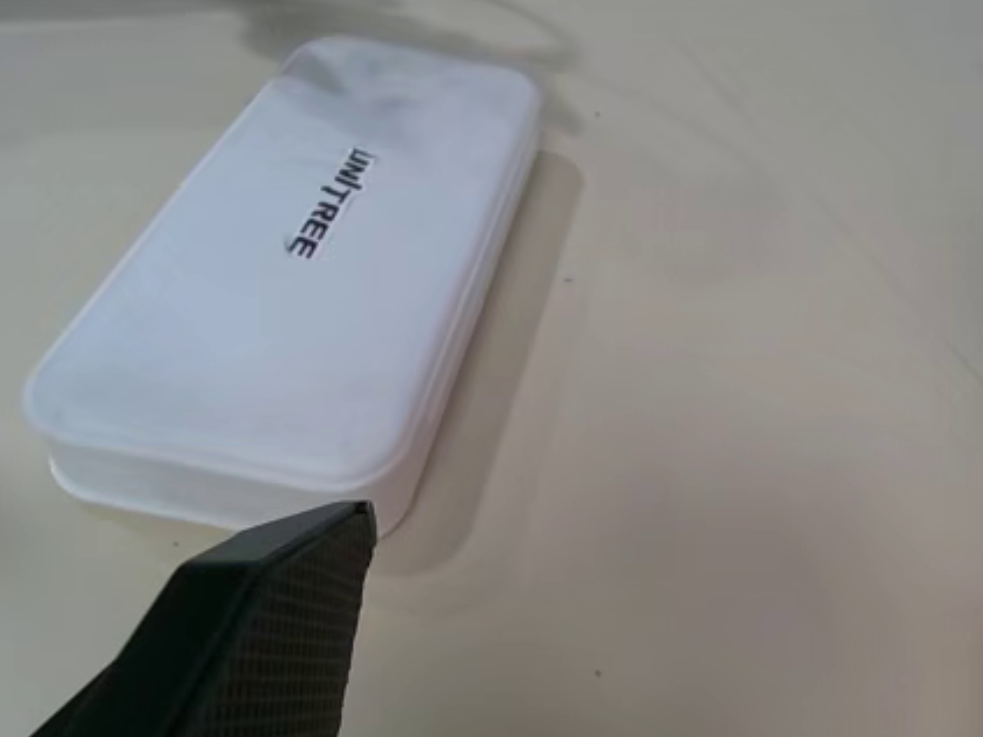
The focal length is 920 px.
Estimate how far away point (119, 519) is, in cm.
20.0
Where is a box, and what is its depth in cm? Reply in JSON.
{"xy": [310, 273], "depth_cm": 21.4}
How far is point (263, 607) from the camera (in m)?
0.071
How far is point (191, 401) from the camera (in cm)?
18.6
